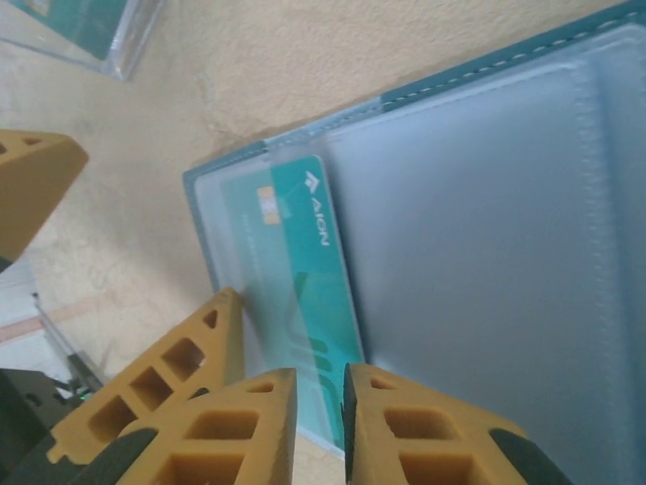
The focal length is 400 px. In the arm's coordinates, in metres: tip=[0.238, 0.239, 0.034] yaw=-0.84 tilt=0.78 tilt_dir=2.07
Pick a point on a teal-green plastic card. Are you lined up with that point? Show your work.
Teal-green plastic card: at (279, 204)
Going straight down, the gripper lands at: (384, 343)
Offset right in the picture ≈ -0.036 m
Offset up in the picture ≈ 0.035 m
Picture right, in the arm's axes = (cos(yaw), sin(yaw)) = (cos(-0.84), sin(-0.84)) = (0.667, -0.745)
Picture up, in the arm's axes = (-sin(yaw), cos(yaw)) = (0.745, 0.667)
Move = offset right · picture right + offset up · picture up = -0.036 · (0.667, -0.745) + 0.035 · (0.745, 0.667) = (0.002, 0.050) m
Target = tip + move = (0.238, 0.239) + (0.002, 0.050) = (0.240, 0.289) m
Length of the move = √(0.002² + 0.050²) = 0.050 m
Lined up (within 0.02 m)? 0.050 ≥ 0.02, so no
